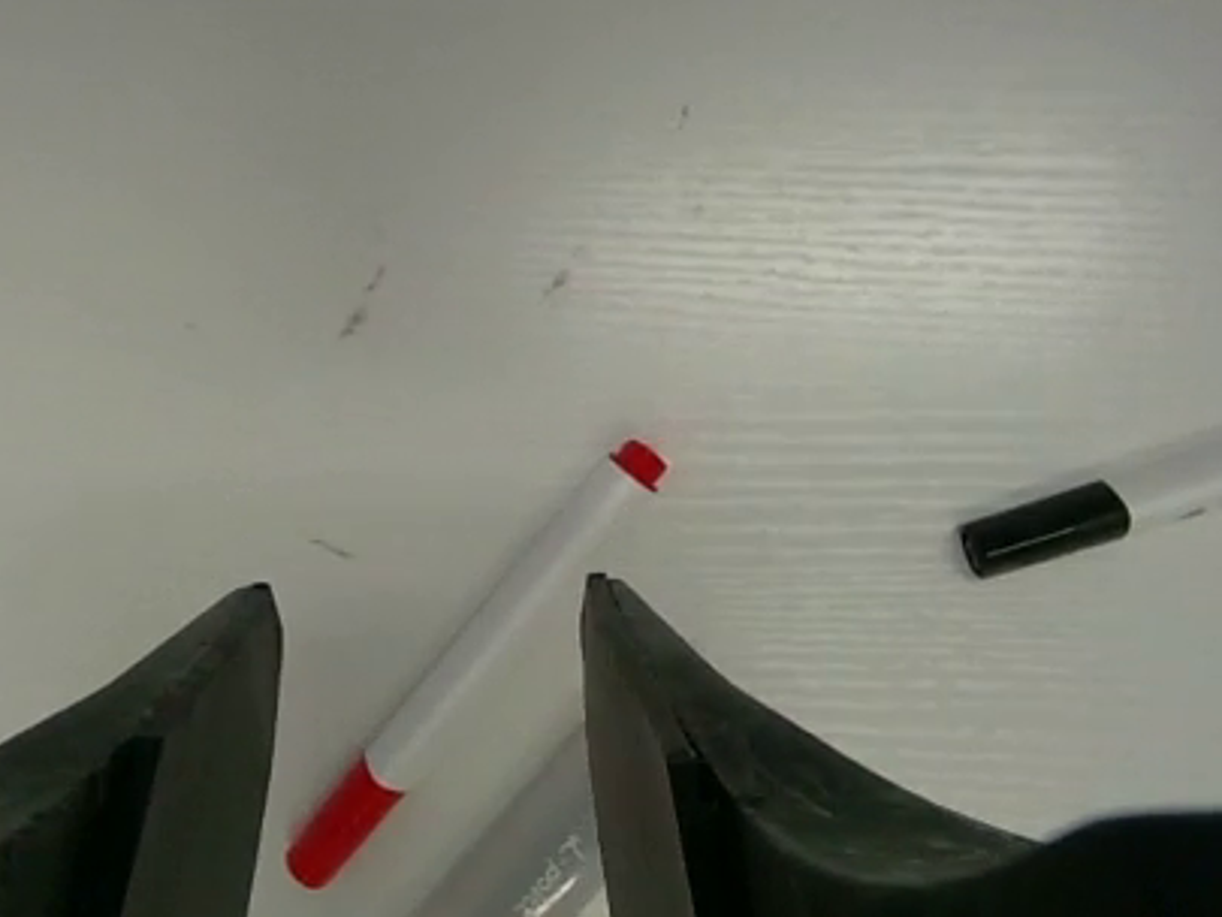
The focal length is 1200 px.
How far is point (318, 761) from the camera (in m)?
0.272
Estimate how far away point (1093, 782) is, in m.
0.255
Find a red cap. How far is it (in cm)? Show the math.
Position in the image: (360, 803)
Edges: (297, 875), (377, 781)
Apparent size = sqrt((377 - 297)^2 + (875 - 781)^2) = 123 px
True size ≈ 2.9 cm
Distance from the camera = focal length * true size / apparent size = 1200 * 2.9 / 123 = 28.3 cm
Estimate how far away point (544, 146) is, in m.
0.261
